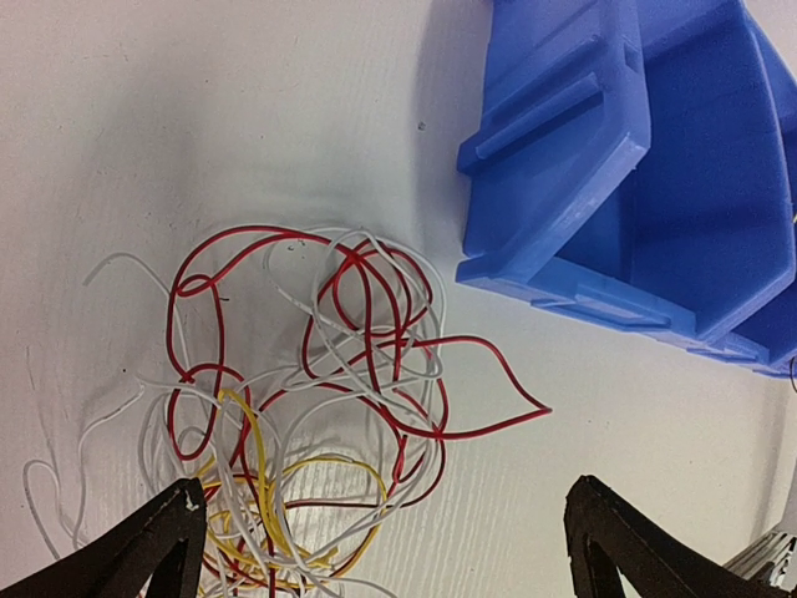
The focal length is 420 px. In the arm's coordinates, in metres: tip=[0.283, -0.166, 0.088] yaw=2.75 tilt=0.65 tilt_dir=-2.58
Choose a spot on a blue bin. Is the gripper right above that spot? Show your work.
Blue bin: at (663, 242)
Going straight down, the gripper lands at: (303, 429)
Error right in the picture ≈ 0.205 m
Error up in the picture ≈ 0.093 m
Picture right, in the arm's axes = (cos(yaw), sin(yaw)) = (cos(2.75), sin(2.75)) = (-0.924, 0.382)
Picture up, in the arm's axes = (-sin(yaw), cos(yaw)) = (-0.382, -0.924)
Move = error right · picture right + error up · picture up = 0.205 · (-0.924, 0.382) + 0.093 · (-0.382, -0.924) = (-0.225, -0.008) m
Target = tip + move = (0.283, -0.166) + (-0.225, -0.008) = (0.058, -0.174) m
Distance to move = √((-0.225)² + (-0.008)²) = 0.225 m
Lined up (within 0.02 m)? 0.225 ≥ 0.02, so no
